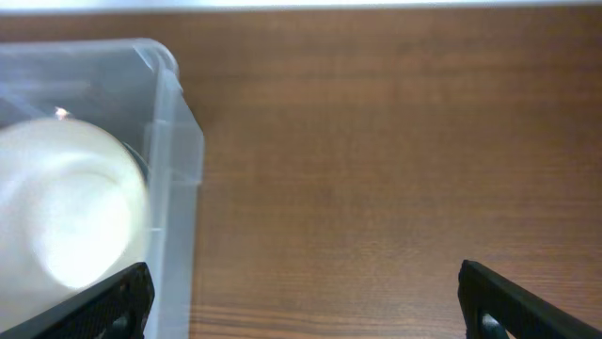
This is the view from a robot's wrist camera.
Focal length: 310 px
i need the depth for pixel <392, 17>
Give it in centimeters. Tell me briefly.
From the viewpoint of this photo, pixel <392, 17> is 41.4 cm away.
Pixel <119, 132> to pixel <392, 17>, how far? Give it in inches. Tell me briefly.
Pixel <392, 17> lies at a distance from pixel <119, 132> of about 15.1 in.
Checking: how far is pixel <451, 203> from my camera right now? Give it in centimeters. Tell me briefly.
The estimated depth of pixel <451, 203> from the camera is 34.3 cm.
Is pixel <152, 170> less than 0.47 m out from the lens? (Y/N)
Y.
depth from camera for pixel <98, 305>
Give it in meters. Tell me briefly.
Pixel <98, 305> has a depth from the camera of 0.071 m.
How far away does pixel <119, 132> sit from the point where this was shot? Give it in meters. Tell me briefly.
From where the picture was taken, pixel <119, 132> is about 0.368 m away.
